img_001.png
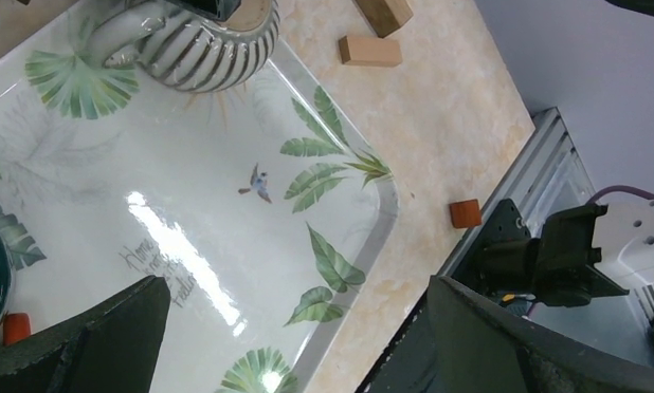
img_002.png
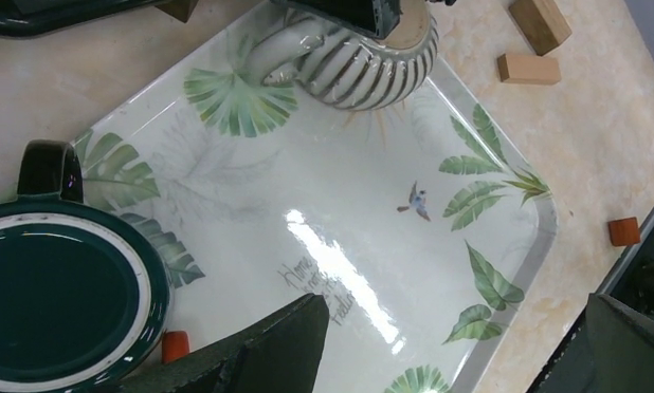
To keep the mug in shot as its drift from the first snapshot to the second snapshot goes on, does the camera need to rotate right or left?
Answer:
right
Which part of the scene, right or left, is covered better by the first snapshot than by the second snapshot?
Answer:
right
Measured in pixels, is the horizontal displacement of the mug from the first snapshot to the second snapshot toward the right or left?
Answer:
right
